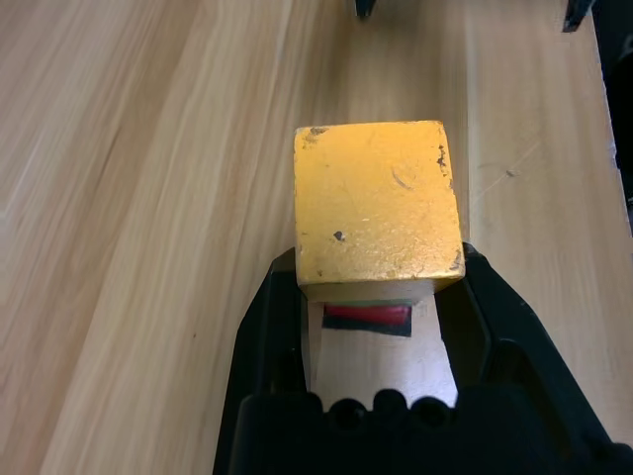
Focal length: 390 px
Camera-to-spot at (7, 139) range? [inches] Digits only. 10.5
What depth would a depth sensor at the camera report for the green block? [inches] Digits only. Not in the image.
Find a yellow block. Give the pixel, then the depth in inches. (378, 208), 3.9 inches
